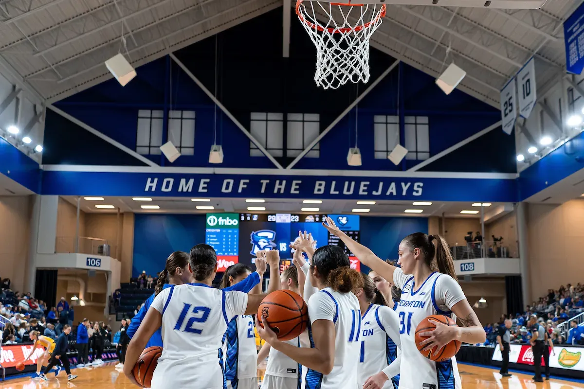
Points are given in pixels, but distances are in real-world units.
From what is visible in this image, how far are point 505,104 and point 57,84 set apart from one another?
729 inches

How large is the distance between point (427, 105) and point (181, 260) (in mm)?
24219

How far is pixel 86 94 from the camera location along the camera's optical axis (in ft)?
85.9

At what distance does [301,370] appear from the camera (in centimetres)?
471

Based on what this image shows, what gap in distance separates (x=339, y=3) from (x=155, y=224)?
22.8 m

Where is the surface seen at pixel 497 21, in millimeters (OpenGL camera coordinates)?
(7249, 6114, -20891)

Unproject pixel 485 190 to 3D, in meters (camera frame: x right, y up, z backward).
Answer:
(8.46, 0.18, -25.78)

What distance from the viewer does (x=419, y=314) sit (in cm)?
366

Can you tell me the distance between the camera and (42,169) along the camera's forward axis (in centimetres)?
2520

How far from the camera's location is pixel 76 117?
26.0 metres

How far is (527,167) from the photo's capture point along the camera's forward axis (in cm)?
2481

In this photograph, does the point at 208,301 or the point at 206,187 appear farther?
the point at 206,187

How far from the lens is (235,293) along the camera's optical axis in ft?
12.7

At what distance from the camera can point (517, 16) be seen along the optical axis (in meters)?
19.7

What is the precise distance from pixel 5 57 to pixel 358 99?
14.3 metres

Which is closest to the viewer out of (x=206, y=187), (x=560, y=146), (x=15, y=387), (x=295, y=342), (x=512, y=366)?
(x=295, y=342)

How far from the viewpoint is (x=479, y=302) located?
29.2 metres

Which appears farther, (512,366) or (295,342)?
(512,366)

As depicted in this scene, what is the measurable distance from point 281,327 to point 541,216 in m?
25.1

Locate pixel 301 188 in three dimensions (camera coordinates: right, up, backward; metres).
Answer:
(0.43, 0.26, -25.50)

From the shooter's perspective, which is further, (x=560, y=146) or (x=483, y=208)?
(x=483, y=208)

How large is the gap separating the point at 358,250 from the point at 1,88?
20.7m

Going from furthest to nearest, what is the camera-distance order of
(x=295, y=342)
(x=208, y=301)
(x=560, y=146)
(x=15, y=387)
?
(x=560, y=146) → (x=15, y=387) → (x=295, y=342) → (x=208, y=301)
